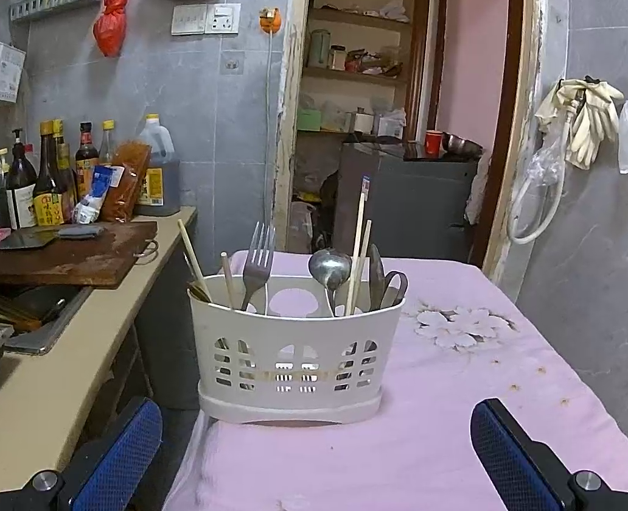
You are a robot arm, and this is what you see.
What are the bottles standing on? They are standing on a beige counter against a grey tiled wall.
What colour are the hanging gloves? Cream or off-white
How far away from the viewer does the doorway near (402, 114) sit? Around 207.0cm
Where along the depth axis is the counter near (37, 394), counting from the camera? Around 30.1cm
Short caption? Utensil holder in a kitchen
